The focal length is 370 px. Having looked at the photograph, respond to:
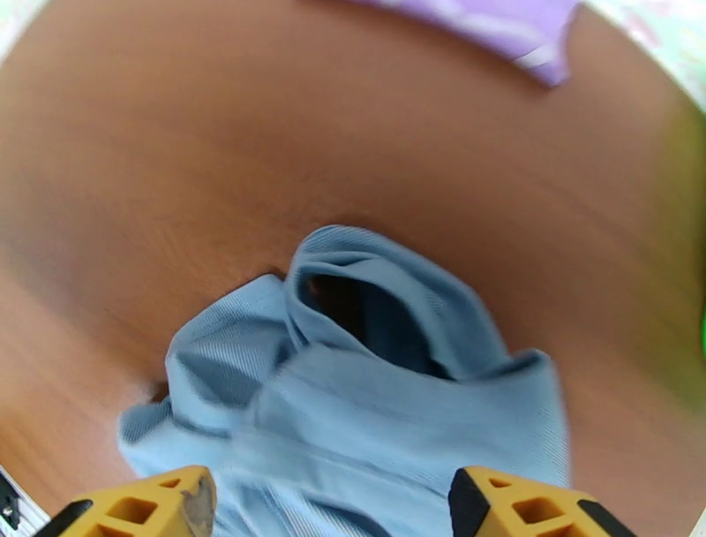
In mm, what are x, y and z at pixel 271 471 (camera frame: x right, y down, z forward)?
(-31, 74, 140)

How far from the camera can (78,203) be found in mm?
209

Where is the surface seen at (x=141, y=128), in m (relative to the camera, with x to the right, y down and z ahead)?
(-0.143, -0.115, 0.210)

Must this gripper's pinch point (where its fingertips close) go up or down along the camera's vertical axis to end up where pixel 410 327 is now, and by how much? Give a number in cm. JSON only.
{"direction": "up", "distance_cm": 3.0}

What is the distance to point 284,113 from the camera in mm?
210

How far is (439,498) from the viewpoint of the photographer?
142 mm

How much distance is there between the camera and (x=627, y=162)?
211mm

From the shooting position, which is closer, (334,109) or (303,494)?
(303,494)

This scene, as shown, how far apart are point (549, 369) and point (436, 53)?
21.3cm

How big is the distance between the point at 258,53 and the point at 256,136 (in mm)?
70

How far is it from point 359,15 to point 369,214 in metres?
0.157

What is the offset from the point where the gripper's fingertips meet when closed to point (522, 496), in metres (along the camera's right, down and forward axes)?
(0.039, -0.001, -0.021)

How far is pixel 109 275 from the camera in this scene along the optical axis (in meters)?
0.209

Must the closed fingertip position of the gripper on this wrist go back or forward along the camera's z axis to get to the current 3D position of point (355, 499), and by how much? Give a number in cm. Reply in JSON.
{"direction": "forward", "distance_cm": 5.0}

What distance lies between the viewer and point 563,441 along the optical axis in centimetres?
14.6

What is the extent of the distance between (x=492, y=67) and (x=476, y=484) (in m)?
0.258

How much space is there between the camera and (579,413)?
20.9 centimetres

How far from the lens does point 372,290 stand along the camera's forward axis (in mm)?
203

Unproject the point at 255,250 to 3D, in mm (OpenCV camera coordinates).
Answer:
(-52, -24, 209)

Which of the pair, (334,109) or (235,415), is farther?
(334,109)

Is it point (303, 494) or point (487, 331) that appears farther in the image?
point (487, 331)

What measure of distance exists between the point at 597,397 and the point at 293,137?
27.0 cm

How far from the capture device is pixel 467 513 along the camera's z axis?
0.078 metres

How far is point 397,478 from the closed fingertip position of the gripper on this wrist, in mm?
65

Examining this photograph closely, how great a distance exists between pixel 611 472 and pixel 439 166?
0.889 feet
